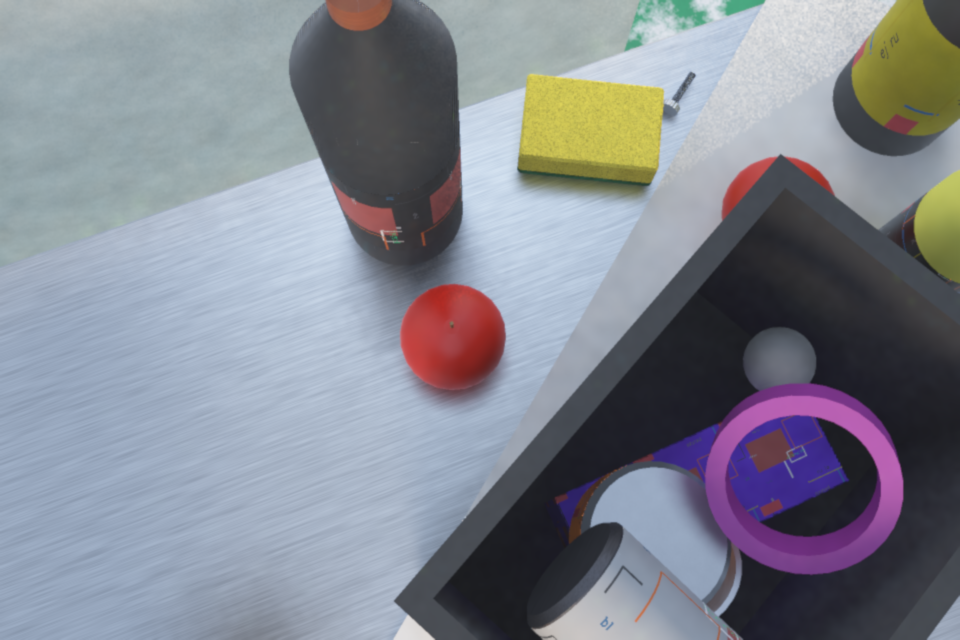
Question: the sponge at pixel x=591, y=130 further than 60 centimeters from cam
(yes/no)
Answer: Yes

Question: Identify the one closer to the camera: the bolt at pixel x=673, y=103 or the ball at pixel x=779, y=358.
Answer: The ball

Question: what depth is pixel x=921, y=325 at
Answer: Roughly 52.4 centimeters

Question: Depth reading at pixel x=86, y=42?
Answer: Roughly 91.2 centimeters

Question: Compute the depth of pixel x=473, y=124 in camera coordinates.
Answer: Roughly 75.7 centimeters

